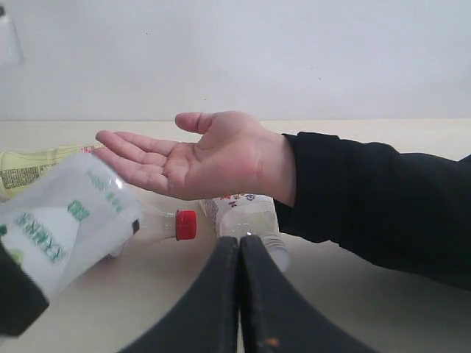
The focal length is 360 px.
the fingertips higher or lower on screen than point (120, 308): higher
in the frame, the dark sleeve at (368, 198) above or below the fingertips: above
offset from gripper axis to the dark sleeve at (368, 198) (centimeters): right 9.3, down 3.9
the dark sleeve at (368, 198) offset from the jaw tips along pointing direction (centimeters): 12.7
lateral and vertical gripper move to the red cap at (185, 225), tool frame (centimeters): left 4.8, down 11.2
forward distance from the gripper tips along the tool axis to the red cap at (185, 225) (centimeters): 21.7
